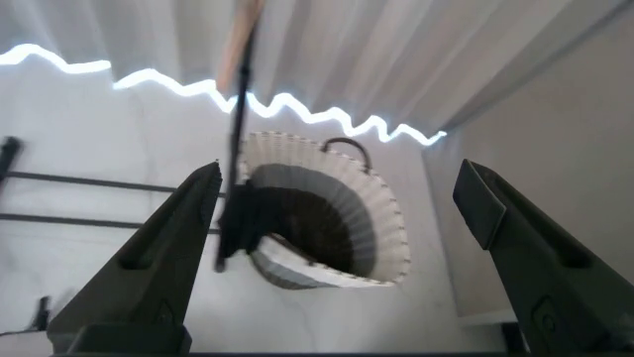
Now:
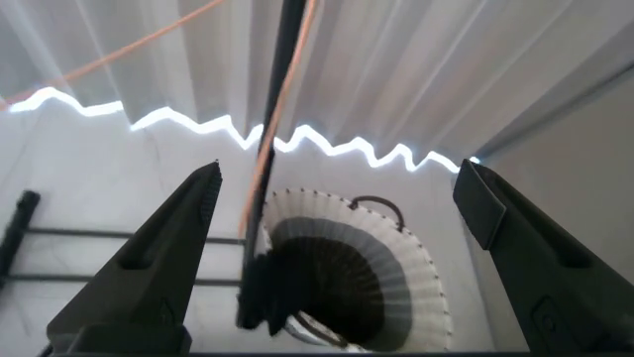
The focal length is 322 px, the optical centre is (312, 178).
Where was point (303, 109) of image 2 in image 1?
[283, 75]
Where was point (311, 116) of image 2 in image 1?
[290, 83]
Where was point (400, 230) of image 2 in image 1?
[367, 172]
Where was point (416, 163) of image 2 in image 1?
[389, 134]
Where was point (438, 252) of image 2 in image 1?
[405, 214]
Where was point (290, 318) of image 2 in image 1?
[265, 238]
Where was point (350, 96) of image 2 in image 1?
[326, 63]
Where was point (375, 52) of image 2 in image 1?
[350, 18]
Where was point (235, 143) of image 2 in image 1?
[216, 106]
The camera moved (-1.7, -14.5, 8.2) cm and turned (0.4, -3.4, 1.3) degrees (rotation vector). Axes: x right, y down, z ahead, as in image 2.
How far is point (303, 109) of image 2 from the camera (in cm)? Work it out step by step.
Same point in image 1: (283, 75)
Lens distortion: small
Without the rotation = (283, 75) rotated by (-0.4, 3.4, -1.3) degrees = (300, 78)
Disparity in y = 78 - 109 = -31 px
Pixels from centre = 78 - 178 = -100 px
Depth = (focal length * move down - pixels from centre * move ahead) / disparity = (322 * (-14.5) - (-100) * 8.2) / (-31) = (-4669 - (-820)) / (-31) = -3849 / (-31) = 124.2 cm
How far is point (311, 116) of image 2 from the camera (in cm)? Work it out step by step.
Same point in image 1: (290, 83)
Lens distortion: small
Without the rotation = (290, 83) rotated by (-0.4, 3.4, -1.3) degrees = (307, 86)
Disparity in y = 86 - 116 = -30 px
Pixels from centre = 86 - 178 = -92 px
Depth = (focal length * move down - pixels from centre * move ahead) / disparity = (322 * (-14.5) - (-92) * 8.2) / (-30) = (-4669 - (-754.4)) / (-30) = -3914.6 / (-30) = 130.5 cm
